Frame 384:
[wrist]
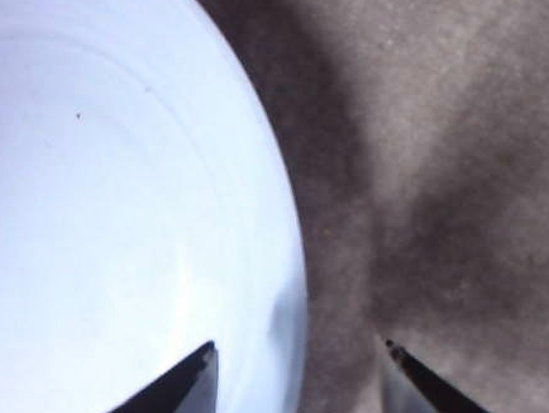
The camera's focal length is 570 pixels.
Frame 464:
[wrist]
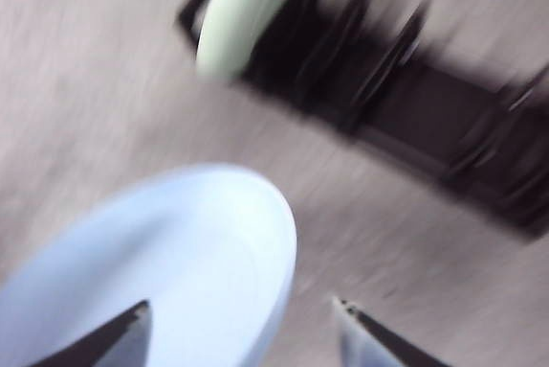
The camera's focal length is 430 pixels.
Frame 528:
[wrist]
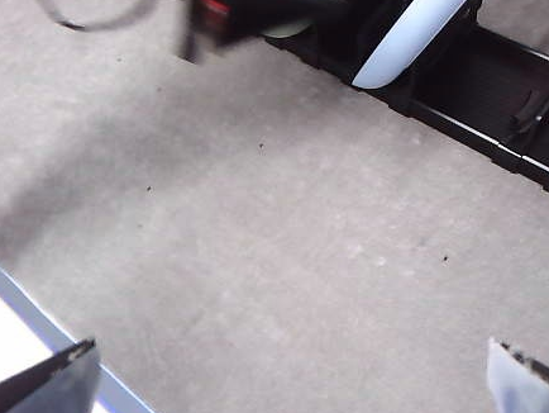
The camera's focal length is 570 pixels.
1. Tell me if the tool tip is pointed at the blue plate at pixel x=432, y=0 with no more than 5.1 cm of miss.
no
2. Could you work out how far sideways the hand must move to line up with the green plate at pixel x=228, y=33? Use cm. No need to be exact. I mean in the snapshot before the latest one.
left 2 cm
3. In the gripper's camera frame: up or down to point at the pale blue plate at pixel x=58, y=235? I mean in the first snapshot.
up
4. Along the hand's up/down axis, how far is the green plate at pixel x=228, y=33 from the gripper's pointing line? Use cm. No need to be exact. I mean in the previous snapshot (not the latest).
up 9 cm
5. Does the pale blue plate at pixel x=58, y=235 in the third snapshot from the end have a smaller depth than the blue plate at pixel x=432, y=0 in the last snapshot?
yes
